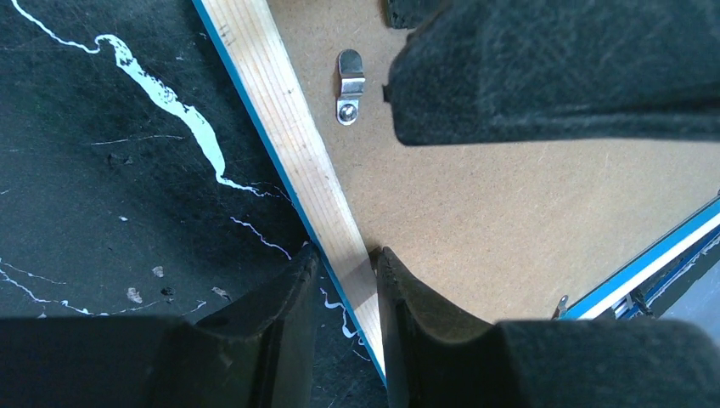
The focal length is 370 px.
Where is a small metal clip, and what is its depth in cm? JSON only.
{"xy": [351, 72], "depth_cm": 11.3}
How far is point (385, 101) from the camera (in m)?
0.122
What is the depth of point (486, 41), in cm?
4.1
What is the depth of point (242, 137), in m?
0.119
